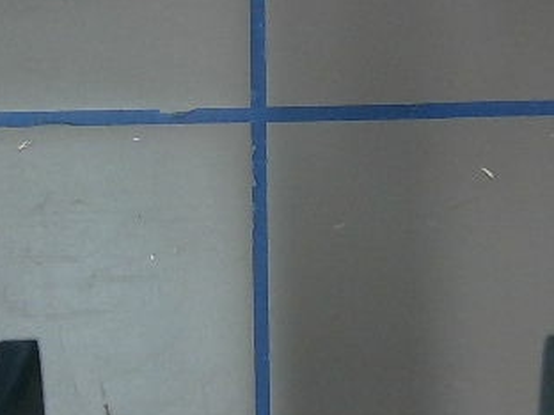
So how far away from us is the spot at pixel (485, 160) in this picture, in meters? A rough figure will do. Approximately 0.54 meters.
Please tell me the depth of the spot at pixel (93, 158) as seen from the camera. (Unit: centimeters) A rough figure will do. It's 53 centimeters away.
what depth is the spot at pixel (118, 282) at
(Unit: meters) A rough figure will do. It's about 0.54 meters away.
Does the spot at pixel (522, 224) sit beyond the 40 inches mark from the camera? no
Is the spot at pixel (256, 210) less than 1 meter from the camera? yes
